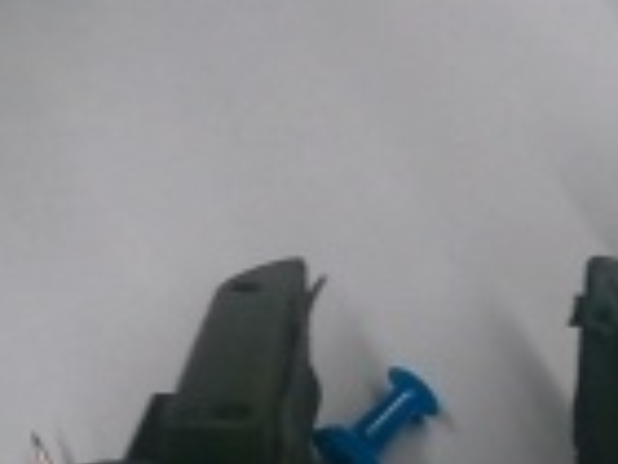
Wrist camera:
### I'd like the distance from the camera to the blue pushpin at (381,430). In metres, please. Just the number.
0.107

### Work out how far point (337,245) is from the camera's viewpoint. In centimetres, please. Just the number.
12.4

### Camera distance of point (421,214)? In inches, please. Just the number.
4.9

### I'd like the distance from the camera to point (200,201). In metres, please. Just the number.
0.129

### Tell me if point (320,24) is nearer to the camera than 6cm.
no

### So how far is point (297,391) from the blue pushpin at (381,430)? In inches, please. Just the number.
1.2

